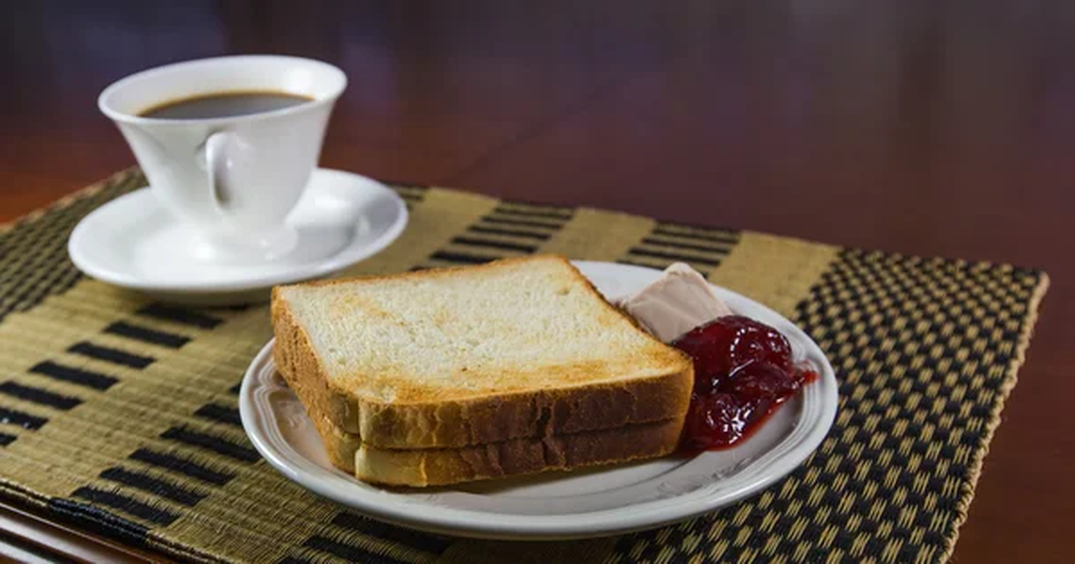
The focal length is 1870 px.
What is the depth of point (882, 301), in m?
0.74
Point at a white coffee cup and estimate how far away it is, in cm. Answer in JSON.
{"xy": [230, 149], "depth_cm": 75.8}
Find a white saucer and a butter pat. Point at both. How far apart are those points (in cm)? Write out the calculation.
White saucer: pixel (556, 493), depth ~ 57.3 cm
Butter pat: pixel (674, 303), depth ~ 64.4 cm
Difference across the image ~ 7.1 cm
Depth difference = 64.4 - 57.3 = 7.1 cm
Total distance = sqrt(difference across the image**2 + depth difference**2) = sqrt(7.1**2 + 7.1**2) = 10.0 cm
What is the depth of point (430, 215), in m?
0.86
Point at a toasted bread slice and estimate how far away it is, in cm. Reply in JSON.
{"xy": [473, 357], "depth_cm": 60.4}
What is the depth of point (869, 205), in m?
0.86
